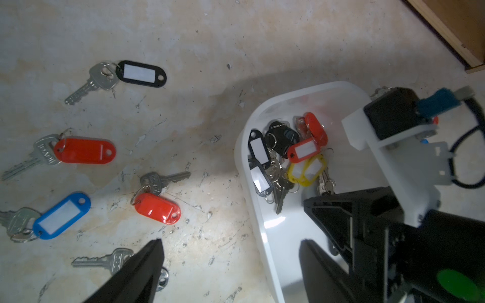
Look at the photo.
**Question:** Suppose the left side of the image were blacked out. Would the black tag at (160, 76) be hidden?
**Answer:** yes

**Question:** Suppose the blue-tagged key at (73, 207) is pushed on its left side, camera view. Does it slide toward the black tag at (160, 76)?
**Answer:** yes

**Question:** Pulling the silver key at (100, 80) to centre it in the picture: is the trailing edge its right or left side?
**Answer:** left

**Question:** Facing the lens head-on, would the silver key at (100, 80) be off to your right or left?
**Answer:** right

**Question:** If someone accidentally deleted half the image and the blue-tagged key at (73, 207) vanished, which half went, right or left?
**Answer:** left

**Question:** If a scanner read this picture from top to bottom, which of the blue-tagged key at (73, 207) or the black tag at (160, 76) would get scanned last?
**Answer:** the blue-tagged key

